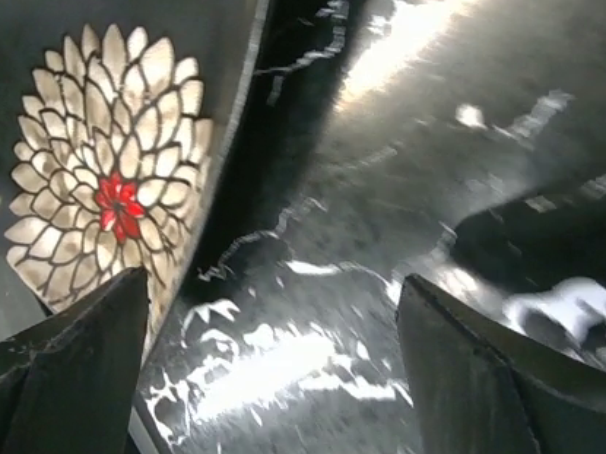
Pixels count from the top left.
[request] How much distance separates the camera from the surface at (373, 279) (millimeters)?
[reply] 182 mm
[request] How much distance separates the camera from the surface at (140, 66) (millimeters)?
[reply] 201 mm
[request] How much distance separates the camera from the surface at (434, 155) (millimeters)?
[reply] 161 mm
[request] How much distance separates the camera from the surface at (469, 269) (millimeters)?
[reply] 164 mm
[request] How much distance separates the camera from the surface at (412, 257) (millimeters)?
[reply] 172 mm
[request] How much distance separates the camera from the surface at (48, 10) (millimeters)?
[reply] 222 mm
